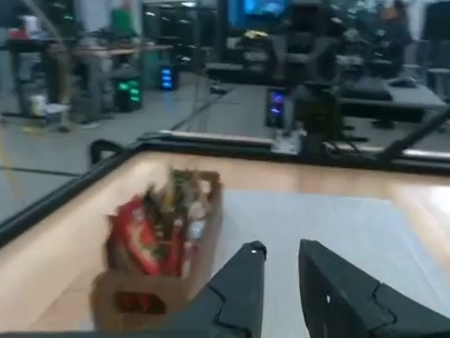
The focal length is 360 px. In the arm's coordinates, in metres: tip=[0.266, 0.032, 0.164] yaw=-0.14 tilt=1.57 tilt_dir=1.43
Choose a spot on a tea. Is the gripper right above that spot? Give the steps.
Tea: pixel (152, 224)
Where the gripper would land: below the image
Offset right in the image ≈ -0.088 m
Offset up in the image ≈ 0.191 m
Image right, in the arm's axes = (cos(yaw), sin(yaw)) = (cos(-0.14), sin(-0.14)) = (0.990, -0.140)
Image up, in the arm's axes = (-sin(yaw), cos(yaw)) = (0.140, 0.990)
Move = offset right × image right + offset up × image up = -0.088 × (0.990, -0.140) + 0.191 × (0.140, 0.990) = (-0.060, 0.201) m
Target = tip + move = (0.266, 0.032) + (-0.060, 0.201) = (0.206, 0.233) m
Length of the move = √((-0.060)² + 0.201²) = 0.210 m
Lined up (within 0.02 m)? 0.210 ≥ 0.02, so no
